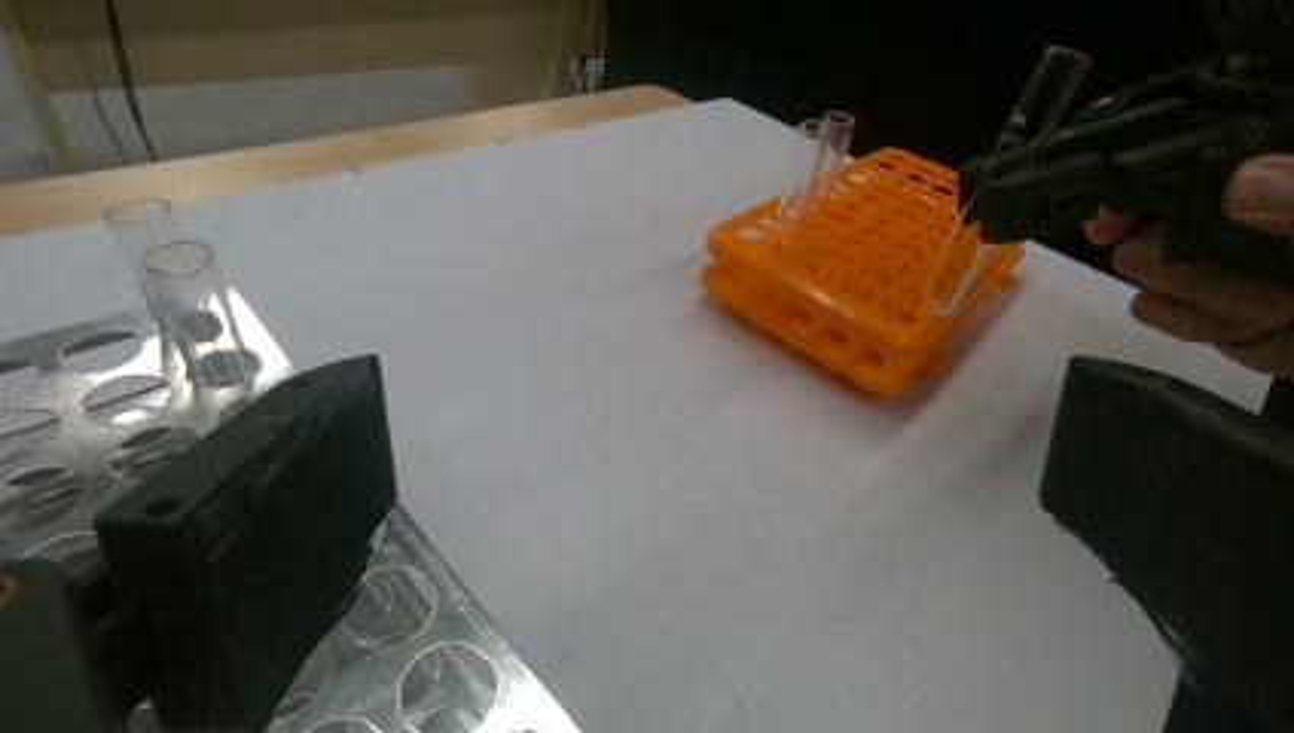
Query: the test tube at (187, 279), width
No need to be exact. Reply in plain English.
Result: 15 mm wide.
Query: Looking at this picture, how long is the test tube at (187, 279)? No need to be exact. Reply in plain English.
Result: It measures roughly 42 mm.
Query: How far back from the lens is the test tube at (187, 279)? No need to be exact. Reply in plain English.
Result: The depth is 157 mm.
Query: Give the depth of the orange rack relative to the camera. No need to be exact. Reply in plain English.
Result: Close to 329 mm.
